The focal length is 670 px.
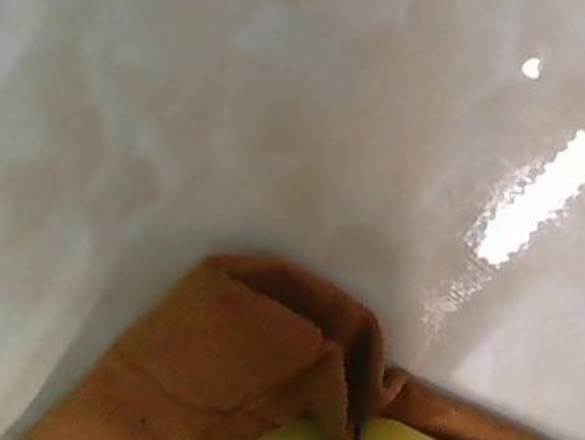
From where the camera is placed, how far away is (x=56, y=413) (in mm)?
93

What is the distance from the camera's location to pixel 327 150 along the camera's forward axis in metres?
0.077

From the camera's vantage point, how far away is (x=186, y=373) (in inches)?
3.48

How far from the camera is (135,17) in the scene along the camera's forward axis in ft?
0.229

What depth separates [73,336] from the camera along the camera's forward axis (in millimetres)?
88

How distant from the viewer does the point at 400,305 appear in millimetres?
87

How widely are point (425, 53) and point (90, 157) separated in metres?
0.040

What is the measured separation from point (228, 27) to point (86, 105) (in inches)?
0.71

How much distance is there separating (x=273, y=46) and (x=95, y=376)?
50mm

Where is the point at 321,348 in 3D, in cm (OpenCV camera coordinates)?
(0.4, 1.6, 8.6)

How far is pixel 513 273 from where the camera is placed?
0.280ft

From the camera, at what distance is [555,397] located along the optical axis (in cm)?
9.5

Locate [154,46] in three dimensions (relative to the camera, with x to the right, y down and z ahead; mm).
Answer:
(-15, -18, 71)

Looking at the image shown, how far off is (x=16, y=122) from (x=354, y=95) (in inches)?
1.48

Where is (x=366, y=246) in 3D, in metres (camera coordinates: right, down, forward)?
(0.009, 0.003, 0.083)

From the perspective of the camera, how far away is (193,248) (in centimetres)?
8.3

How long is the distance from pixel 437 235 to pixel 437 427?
0.030 meters
